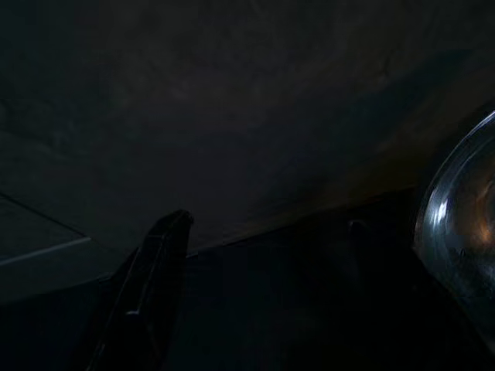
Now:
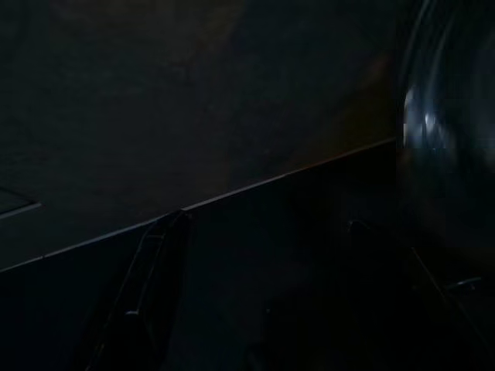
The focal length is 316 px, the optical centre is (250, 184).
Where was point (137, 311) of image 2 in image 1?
on the gripper
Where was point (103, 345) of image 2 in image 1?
on the gripper
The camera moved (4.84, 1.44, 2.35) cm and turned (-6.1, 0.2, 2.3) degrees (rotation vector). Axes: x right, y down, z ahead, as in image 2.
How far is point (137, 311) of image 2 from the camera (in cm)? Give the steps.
Match in image 1: it moves with the camera, so can't triangulate
Depth by eye ≈ 6.5 cm
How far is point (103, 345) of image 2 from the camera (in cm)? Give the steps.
Match in image 1: it moves with the camera, so can't triangulate
Depth by eye ≈ 6.0 cm
